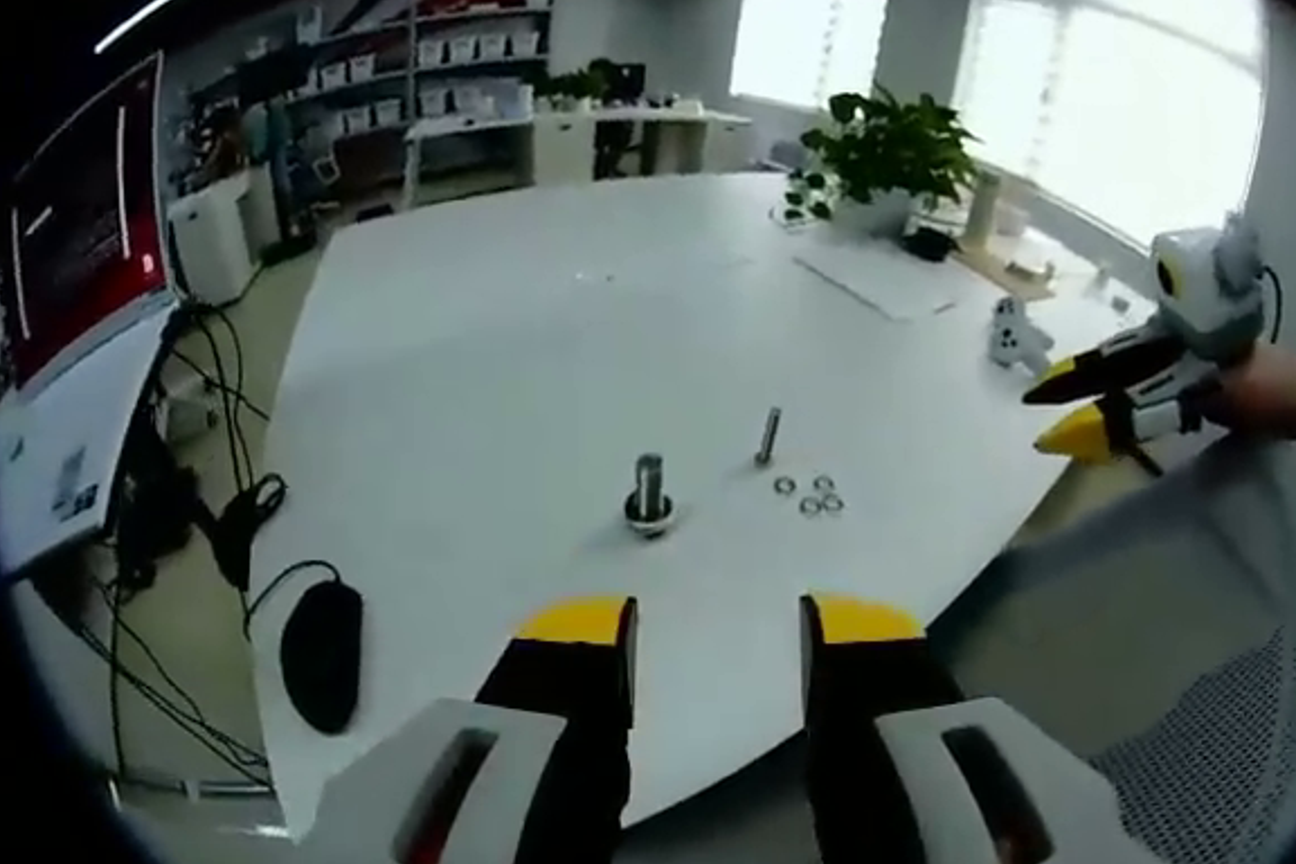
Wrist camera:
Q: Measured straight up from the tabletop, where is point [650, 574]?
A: About 0.0 cm.
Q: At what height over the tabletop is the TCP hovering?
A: About 18.1 cm.
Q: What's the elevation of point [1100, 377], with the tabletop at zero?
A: About 18.4 cm.
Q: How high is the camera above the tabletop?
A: About 29.6 cm.
